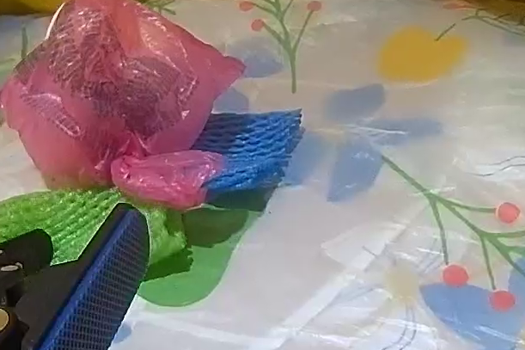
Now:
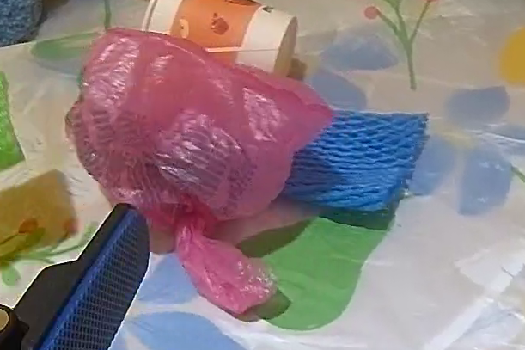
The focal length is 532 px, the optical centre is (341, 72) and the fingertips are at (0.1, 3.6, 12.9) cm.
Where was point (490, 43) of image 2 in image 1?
[369, 45]
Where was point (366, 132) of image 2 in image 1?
[245, 130]
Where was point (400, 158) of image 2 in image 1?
[275, 151]
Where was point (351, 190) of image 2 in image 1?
[230, 181]
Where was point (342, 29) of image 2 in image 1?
[230, 42]
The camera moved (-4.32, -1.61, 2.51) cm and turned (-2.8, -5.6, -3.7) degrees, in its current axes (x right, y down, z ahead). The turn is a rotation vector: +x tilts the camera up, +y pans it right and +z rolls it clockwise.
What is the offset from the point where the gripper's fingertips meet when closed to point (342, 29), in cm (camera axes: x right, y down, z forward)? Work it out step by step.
Same point in image 1: (230, 42)
Lens distortion: small
Without the rotation = (230, 42) rotated by (2.8, 5.6, 3.7) degrees = (286, 11)
Shift in x = 286 - 342 = -56 px
Pixels from centre = 286 - 341 = -55 px
Depth = (focal length × move right - pixels from centre × move ahead) / shift = (532 × (-4.32) - (-55) × 2.51) / (-56) = (-2298.24 - (-138.05)) / (-56) = -2160.19 / (-56) = 38.6 cm
Right of the camera = (x - centre x) × depth / focal length = (342 - 341) × 38.6 / 532 = 0.1 cm
Down from the camera = (y - centre y) × depth / focal length = (29 - 72) × 38.6 / 532 = -3.1 cm
From the fingertips = (right, down, depth) - fingertips = (0.1, -3.1, 38.6) - (0.1, 3.6, 12.9) = (0.0, -6.7, 25.7) cm
Is that point where the fingertips would close? no
